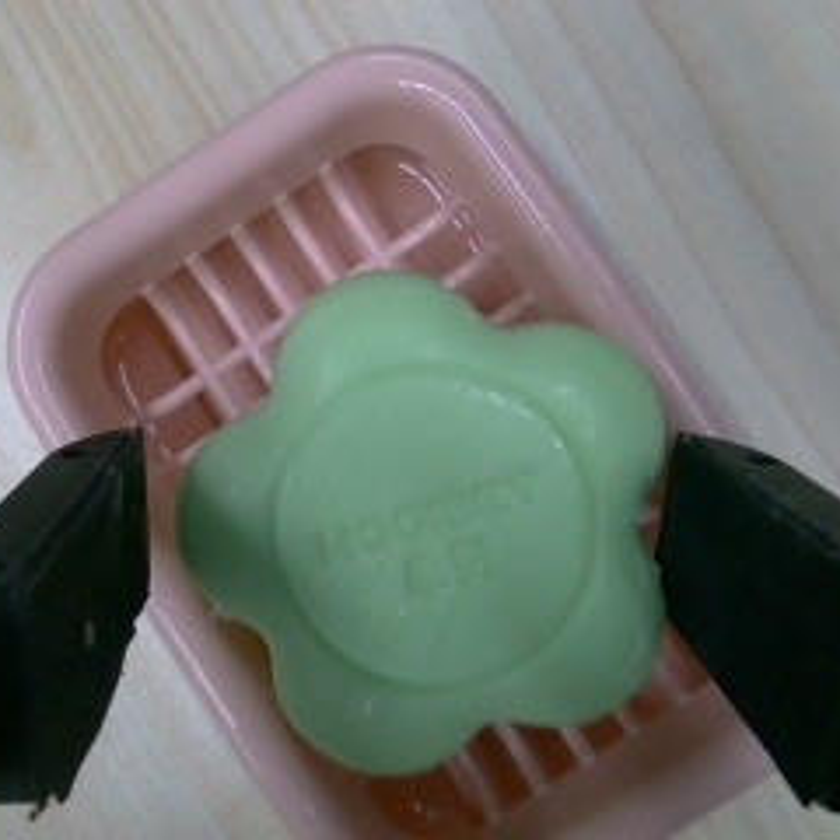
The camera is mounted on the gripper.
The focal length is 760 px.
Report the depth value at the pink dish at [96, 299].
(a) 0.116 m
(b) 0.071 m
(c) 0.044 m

a

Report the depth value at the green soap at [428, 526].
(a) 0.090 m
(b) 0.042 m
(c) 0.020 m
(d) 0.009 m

a

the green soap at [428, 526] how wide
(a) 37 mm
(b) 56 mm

b

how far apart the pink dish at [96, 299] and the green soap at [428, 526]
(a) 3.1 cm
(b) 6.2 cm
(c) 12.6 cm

b

